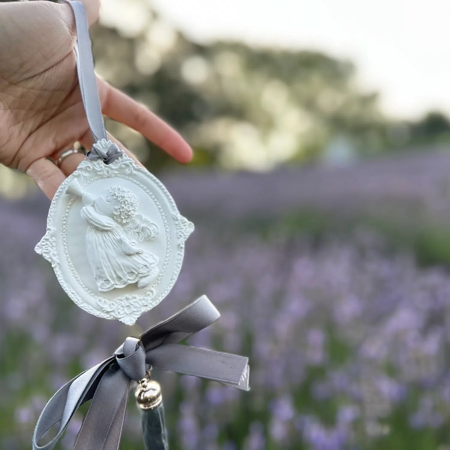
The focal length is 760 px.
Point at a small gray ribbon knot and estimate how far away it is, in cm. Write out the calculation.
Position in the image: (105, 151)
Endpoints: (89, 151), (122, 152)
Size in pixels = sqrt((122 - 89)**2 + (152 - 151)**2) = 33 px
Actual size ~ 1.7 cm
Distance from the camera = focal length * actual size / size in pixels = 760 * 1.7 / 33 = 39.2 cm
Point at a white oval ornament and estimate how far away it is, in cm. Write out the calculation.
Position in the image: (115, 238)
Endpoints: (106, 142), (131, 323)
Size in pixels = sqrt((131 - 106)**2 + (323 - 142)**2) = 183 px
Actual size ~ 9.4 cm
Distance from the camera = focal length * actual size / size in pixels = 760 * 9.4 / 183 = 39.0 cm
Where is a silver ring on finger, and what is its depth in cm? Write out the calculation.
Position in the image: (66, 154)
Endpoints: (55, 162), (80, 148)
Size in pixels = sqrt((80 - 55)**2 + (162 - 148)**2) = 29 px
Actual size ~ 1.8 cm
Distance from the camera = focal length * actual size / size in pixels = 760 * 1.8 / 29 = 47.2 cm
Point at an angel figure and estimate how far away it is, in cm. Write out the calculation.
Position in the image: (116, 238)
Endpoints: (76, 179), (139, 287)
Size in pixels = sqrt((139 - 76)**2 + (287 - 179)**2) = 125 px
Actual size ~ 6.4 cm
Distance from the camera = focal length * actual size / size in pixels = 760 * 6.4 / 125 = 38.9 cm
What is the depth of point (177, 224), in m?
0.40
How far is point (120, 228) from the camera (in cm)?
39.0
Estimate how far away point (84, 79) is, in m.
0.39
